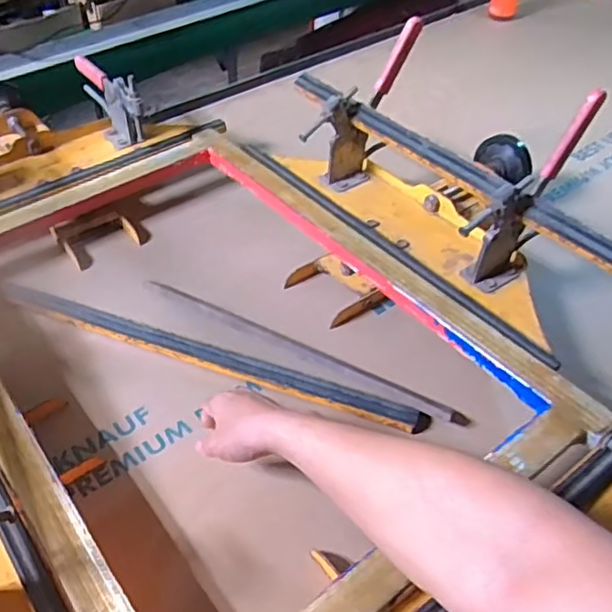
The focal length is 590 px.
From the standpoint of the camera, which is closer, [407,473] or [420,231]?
[407,473]

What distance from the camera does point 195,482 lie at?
2.116ft

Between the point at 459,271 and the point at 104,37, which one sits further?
the point at 104,37

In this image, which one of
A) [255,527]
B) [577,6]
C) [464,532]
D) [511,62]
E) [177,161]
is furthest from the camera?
[511,62]

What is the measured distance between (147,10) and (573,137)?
1345 millimetres

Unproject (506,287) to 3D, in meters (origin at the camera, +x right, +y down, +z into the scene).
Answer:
(0.257, -0.022, 0.796)

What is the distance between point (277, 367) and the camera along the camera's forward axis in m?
0.752

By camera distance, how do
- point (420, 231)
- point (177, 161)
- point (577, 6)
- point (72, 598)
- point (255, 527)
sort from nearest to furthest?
point (72, 598) → point (255, 527) → point (420, 231) → point (177, 161) → point (577, 6)

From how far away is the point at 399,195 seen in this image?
923mm

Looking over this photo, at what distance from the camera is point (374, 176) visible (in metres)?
0.959

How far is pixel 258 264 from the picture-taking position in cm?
89.9

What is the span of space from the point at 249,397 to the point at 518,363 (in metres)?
0.307

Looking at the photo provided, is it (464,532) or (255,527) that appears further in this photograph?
(255,527)

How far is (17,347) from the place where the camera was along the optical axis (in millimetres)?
774

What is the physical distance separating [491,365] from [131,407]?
43.0cm

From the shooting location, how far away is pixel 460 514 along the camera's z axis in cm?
34.5

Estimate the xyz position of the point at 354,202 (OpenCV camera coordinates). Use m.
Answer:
(0.072, -0.157, 0.929)

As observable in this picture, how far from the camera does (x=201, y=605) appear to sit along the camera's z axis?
1.797 ft

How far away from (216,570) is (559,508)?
37.1 centimetres

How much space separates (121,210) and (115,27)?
0.892m

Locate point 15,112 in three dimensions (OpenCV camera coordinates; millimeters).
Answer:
(-515, -340, 1026)

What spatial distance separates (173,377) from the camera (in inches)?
29.07

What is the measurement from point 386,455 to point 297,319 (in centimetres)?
44.3
